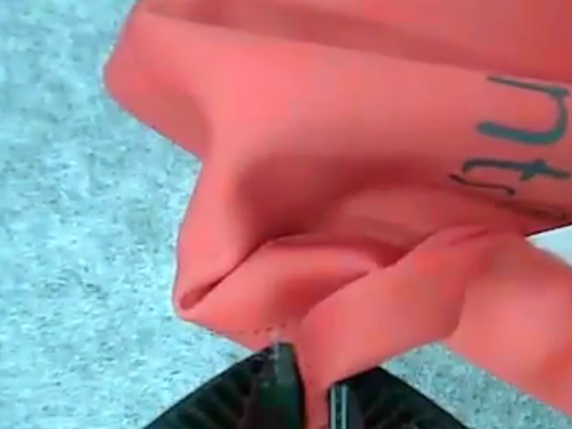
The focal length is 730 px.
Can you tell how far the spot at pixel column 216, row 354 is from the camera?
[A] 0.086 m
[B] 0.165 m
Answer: B
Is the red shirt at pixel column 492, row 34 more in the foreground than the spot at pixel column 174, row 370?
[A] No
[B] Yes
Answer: B
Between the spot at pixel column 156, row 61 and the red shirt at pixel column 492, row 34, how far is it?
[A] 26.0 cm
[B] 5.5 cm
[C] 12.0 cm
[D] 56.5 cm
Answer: B
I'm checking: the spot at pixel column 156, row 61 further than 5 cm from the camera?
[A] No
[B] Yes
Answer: B
